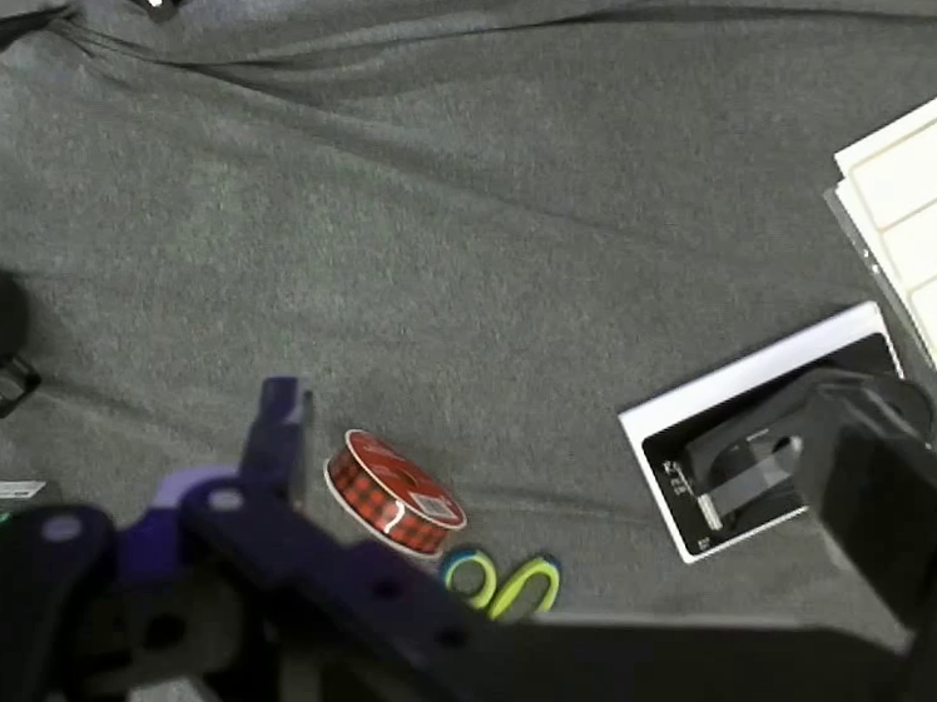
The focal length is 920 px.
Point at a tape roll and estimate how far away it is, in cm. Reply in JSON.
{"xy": [390, 494], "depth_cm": 56.9}
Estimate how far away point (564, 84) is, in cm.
62.0
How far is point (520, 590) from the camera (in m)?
0.685
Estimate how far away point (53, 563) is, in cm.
10.0
